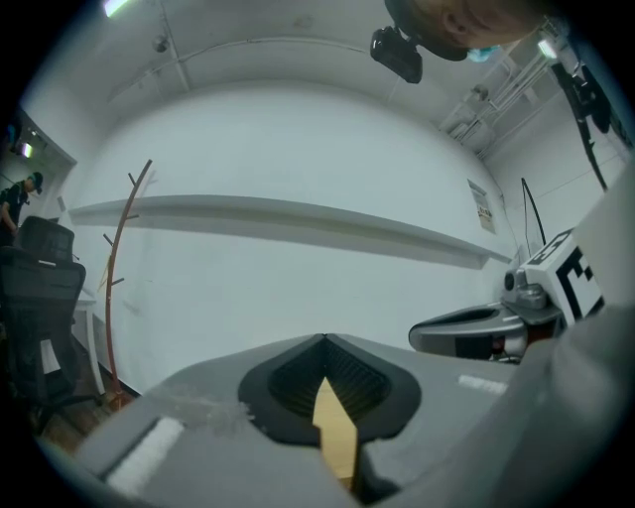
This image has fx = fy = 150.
Is the point at column 247, row 289 less than 0.53 metres away from where the picture was taken?

No.

Tell me which of the point at column 300, row 227 and the point at column 279, row 322 sits nearer to the lens.

point at column 279, row 322

Tell me how far it is between the point at column 247, row 289 and the point at column 346, row 229. I need it in m. Leave out the unit.

0.632

Of the point at column 420, row 258 and the point at column 195, row 173, which lies nearer to the camera?

point at column 195, row 173

Need depth of the point at column 346, row 229 from the camera. I need it in m. Leave out the unit.

0.859

